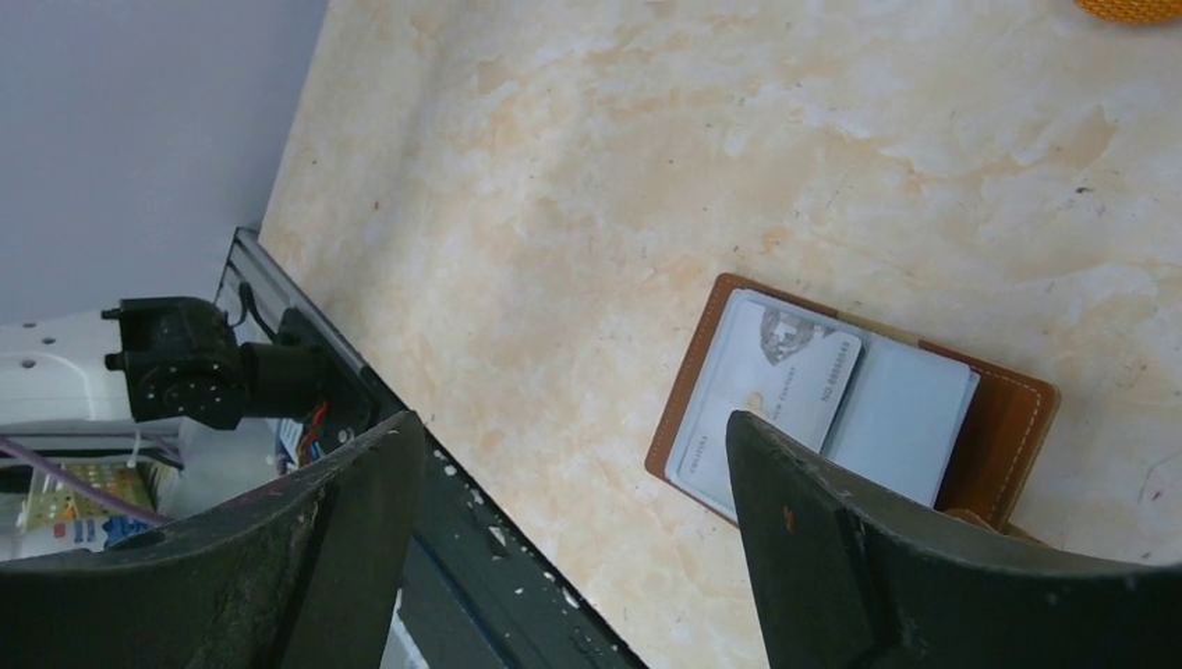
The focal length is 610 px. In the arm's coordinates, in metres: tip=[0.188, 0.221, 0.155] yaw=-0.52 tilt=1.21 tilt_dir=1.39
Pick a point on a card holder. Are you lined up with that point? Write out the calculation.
Card holder: at (1015, 400)
Going straight down, the gripper lands at: (799, 441)
Error right in the picture ≈ 0.079 m
Error up in the picture ≈ 0.011 m
Picture right, in the arm's axes = (cos(yaw), sin(yaw)) = (cos(-0.52), sin(-0.52)) = (0.868, -0.497)
Picture up, in the arm's axes = (-sin(yaw), cos(yaw)) = (0.497, 0.868)
Move = error right × picture right + error up × picture up = 0.079 × (0.868, -0.497) + 0.011 × (0.497, 0.868) = (0.074, -0.030) m
New position = tip + move = (0.188, 0.221) + (0.074, -0.030) = (0.262, 0.191) m
Distance to move = √(0.074² + (-0.030)²) = 0.080 m
Lined up (within 0.02 m)? 0.080 ≥ 0.02, so no
